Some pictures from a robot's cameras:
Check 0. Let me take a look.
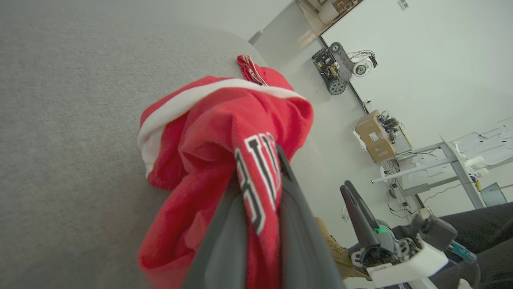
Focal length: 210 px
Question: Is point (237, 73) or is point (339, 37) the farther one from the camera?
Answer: point (339, 37)

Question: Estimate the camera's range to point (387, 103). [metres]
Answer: 3.000

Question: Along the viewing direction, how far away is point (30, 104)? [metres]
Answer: 0.163

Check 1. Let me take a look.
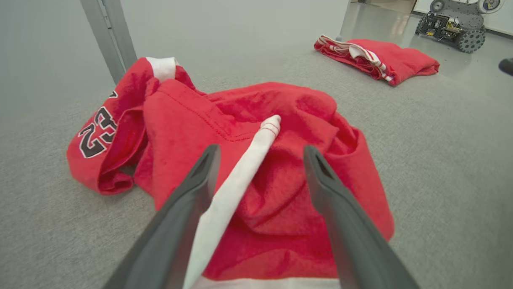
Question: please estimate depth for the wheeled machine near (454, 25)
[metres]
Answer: 1.712

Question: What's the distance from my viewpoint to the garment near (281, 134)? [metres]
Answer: 0.141

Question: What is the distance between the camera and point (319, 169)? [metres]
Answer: 0.086

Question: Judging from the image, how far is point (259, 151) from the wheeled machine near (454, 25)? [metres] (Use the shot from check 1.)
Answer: 2.603

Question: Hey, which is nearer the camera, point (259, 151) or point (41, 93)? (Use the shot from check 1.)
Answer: point (259, 151)

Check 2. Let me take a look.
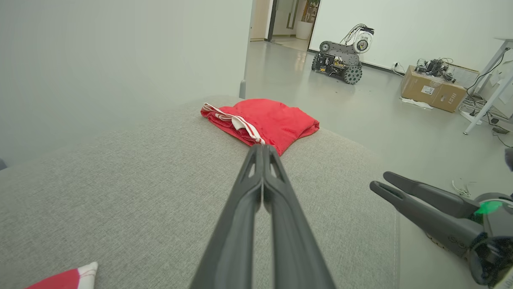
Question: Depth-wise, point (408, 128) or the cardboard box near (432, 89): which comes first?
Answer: point (408, 128)

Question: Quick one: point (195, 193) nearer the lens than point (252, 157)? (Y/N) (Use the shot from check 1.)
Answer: Y.

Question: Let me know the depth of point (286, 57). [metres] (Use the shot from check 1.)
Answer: 0.410

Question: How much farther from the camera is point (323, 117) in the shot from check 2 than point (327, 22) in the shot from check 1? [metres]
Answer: 0.525

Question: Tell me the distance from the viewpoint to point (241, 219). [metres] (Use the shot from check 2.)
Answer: 0.068

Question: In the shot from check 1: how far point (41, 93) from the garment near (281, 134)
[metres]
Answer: 0.633

